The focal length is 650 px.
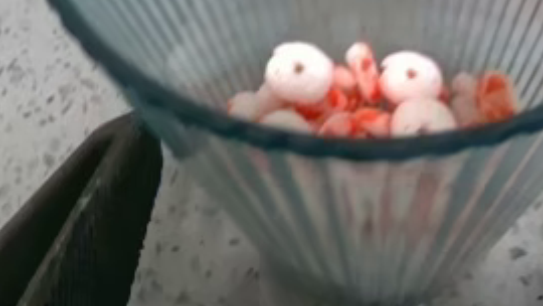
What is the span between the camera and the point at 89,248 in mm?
93

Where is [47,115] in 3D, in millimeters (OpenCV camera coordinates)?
(-66, -11, 201)

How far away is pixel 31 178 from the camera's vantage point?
19.2 centimetres

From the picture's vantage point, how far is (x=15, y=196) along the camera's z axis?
0.191 m

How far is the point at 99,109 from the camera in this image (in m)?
0.199

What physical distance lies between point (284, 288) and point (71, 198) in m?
0.082

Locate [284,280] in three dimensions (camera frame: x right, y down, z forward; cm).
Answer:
(0.4, 3.3, 16.9)

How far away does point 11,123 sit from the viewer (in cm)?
20.1

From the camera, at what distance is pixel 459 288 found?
16.0 cm

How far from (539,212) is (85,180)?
118mm

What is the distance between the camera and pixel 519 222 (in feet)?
0.538

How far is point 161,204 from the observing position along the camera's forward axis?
183 millimetres

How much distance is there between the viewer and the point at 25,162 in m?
0.195

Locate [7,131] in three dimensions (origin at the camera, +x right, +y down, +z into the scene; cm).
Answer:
(-7.7, -0.6, 20.0)
